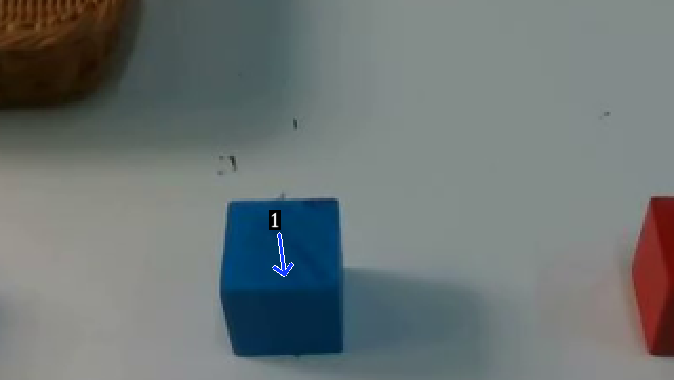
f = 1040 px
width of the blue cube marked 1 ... 5.0 cm
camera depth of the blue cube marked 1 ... 42.9 cm
